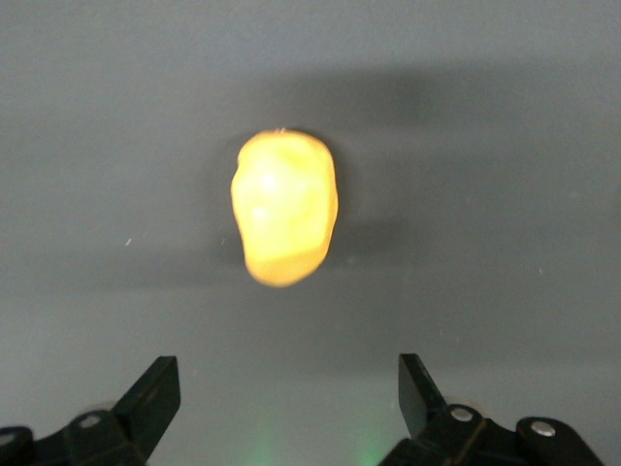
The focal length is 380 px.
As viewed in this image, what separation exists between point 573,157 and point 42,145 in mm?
333

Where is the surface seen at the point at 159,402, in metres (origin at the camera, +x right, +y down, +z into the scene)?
(-0.054, 0.058, 0.132)

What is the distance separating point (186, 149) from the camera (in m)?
0.231

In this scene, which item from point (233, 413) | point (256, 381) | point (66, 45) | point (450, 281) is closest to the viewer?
point (66, 45)

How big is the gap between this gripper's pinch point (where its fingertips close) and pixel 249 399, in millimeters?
230

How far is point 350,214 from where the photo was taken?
0.259 meters

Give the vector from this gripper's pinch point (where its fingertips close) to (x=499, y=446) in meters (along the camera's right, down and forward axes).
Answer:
(0.060, -0.006, -0.065)

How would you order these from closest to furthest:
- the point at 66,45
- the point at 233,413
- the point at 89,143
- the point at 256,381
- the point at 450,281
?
the point at 66,45 → the point at 89,143 → the point at 450,281 → the point at 256,381 → the point at 233,413

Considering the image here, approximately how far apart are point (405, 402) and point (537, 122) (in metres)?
0.187

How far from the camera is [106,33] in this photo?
196 mm

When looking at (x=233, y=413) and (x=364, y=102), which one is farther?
(x=233, y=413)

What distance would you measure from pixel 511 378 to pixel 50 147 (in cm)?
42.0

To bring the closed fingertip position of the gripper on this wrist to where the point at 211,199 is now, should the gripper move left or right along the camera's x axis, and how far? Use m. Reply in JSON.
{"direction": "left", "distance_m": 0.058}

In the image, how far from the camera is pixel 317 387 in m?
0.359

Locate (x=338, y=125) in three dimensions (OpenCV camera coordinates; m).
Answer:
(0.015, -0.067, 0.226)

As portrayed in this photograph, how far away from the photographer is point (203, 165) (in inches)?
9.34

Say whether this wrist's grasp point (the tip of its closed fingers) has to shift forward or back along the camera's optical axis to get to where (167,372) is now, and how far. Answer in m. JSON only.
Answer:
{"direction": "back", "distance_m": 0.025}

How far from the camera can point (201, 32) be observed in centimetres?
19.7

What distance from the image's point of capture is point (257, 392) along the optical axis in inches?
14.22

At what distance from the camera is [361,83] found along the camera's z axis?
0.697 feet

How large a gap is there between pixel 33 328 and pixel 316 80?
0.990 ft

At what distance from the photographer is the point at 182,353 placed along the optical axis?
32.9 centimetres

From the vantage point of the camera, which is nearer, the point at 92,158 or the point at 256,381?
the point at 92,158

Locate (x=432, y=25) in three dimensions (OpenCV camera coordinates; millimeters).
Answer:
(63, -112, 198)

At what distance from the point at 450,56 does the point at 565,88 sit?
0.238 feet

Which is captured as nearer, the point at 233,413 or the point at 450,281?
the point at 450,281

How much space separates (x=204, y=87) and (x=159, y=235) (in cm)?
10.8
